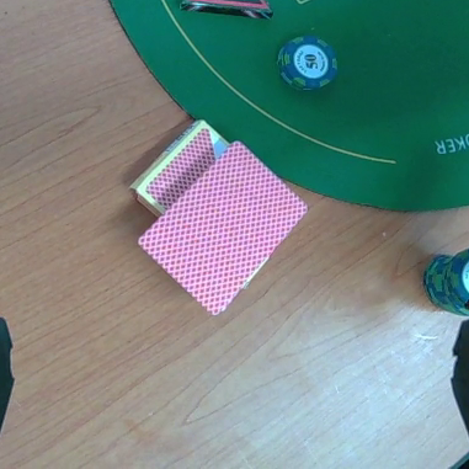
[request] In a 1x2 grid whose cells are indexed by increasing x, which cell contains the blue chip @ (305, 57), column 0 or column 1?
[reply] Column 1
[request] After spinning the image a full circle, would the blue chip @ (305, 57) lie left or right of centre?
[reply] Right
